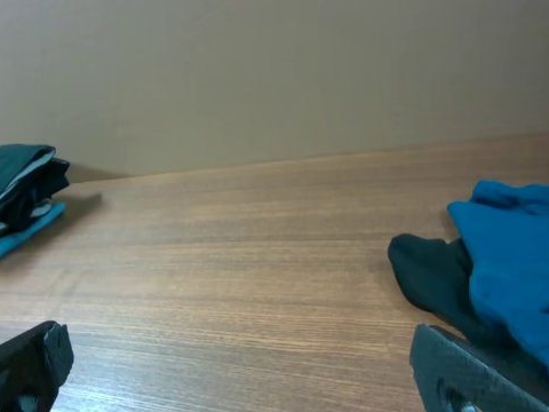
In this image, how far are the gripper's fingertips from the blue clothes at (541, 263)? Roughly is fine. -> 0.32 metres
